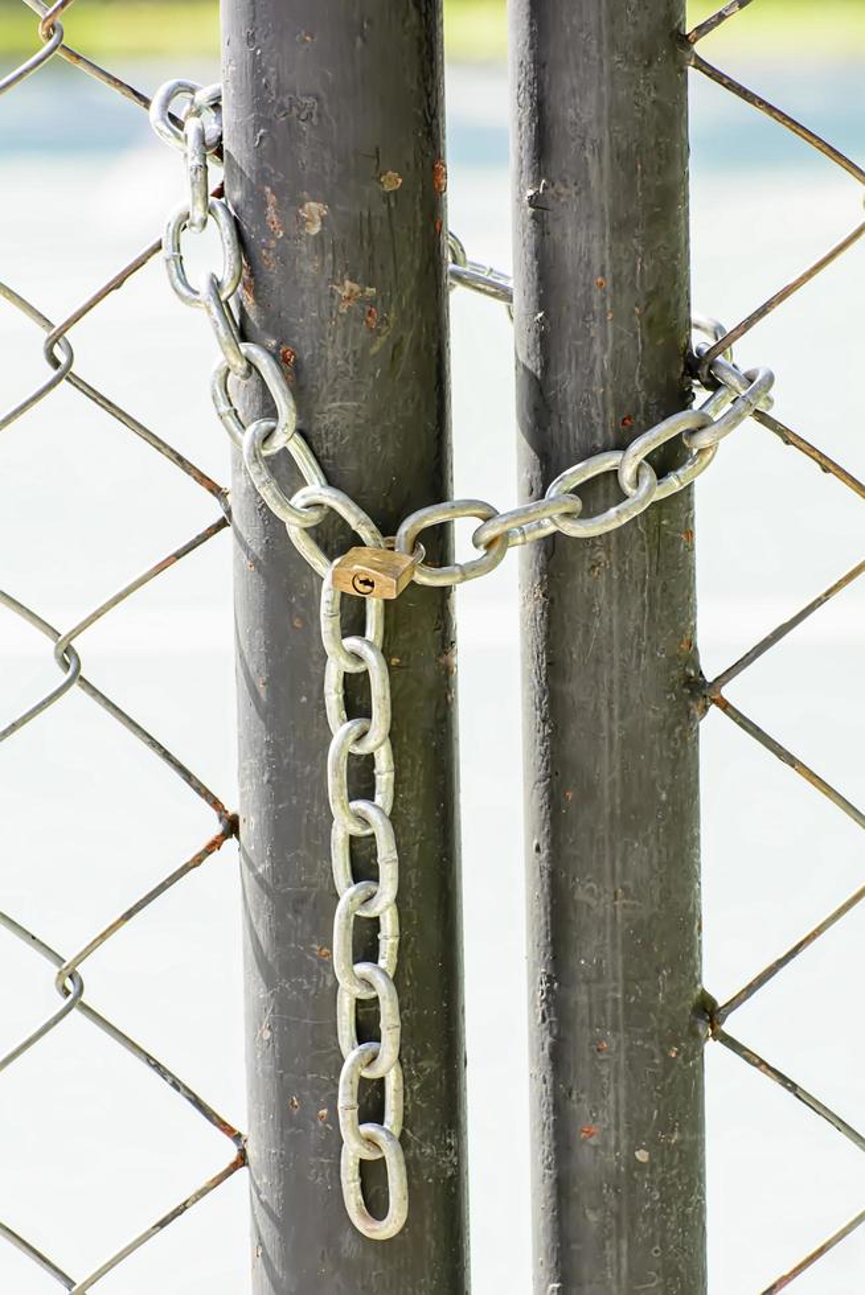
The brass padlock at (x=373, y=572): less than 300 mm from camera?
=> no
Estimate depth: the metal chain. No need to be exact.
=> 668 mm
From where this photo was taken, how far away is the point at (x=568, y=745)? No need to be exact.
=> 712 mm
How far into the scene is the point at (x=640, y=1020), counting from the camera? No need to be exact.
=> 723 mm
Estimate the camera's range to the point at (x=240, y=386). No need to be exact.
=> 692 mm
what's the real distance the brass padlock at (x=373, y=572) to the metal chain at (x=405, y=556)
No need to be exact.
=> 10 mm
How far is the point at (x=308, y=303) away from the point at (x=240, y=386)? No need to be exact.
=> 31 mm
